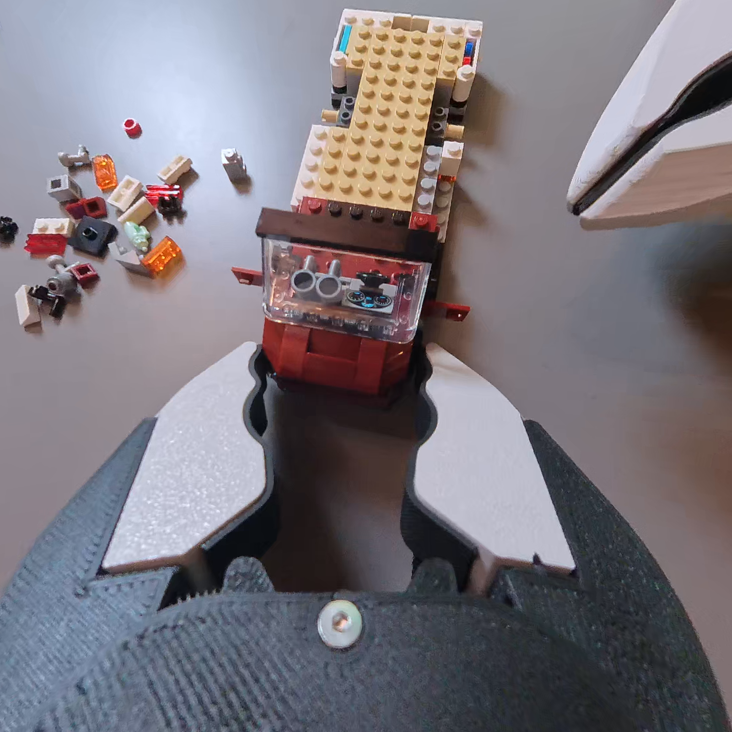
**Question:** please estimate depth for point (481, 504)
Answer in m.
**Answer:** 0.07 metres

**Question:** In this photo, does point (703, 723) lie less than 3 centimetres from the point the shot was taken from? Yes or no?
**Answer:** no

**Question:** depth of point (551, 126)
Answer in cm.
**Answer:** 18 centimetres

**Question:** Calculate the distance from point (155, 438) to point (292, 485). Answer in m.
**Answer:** 0.07 metres

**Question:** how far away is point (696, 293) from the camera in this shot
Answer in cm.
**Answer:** 16 centimetres

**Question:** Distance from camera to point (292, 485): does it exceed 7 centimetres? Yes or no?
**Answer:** yes

